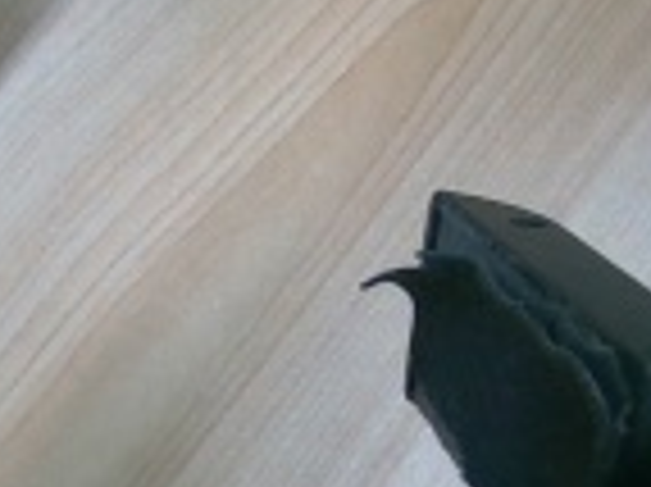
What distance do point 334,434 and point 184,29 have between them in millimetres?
77

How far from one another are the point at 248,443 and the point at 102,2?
3.30 inches

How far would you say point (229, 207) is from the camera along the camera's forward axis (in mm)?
174

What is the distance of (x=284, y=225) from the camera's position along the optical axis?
17.6 cm

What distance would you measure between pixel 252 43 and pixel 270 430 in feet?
0.230

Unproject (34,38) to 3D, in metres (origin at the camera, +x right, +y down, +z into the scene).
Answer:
(-0.052, -0.037, 0.174)

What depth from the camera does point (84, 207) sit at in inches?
6.60

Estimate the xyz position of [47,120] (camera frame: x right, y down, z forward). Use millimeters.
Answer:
(-49, -22, 170)

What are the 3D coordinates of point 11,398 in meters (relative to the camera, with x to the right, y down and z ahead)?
(-0.051, 0.026, 0.156)

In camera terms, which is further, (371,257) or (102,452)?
(371,257)

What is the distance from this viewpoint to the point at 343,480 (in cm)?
16.6

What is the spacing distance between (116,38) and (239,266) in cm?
4.8

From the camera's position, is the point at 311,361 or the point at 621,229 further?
the point at 621,229

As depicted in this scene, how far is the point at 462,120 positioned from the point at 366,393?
53 mm

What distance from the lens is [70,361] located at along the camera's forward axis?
0.160 m

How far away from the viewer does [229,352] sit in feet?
0.548

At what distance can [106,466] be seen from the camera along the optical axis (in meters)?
0.157

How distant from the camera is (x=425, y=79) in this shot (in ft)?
0.622

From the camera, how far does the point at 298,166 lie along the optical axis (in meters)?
0.179
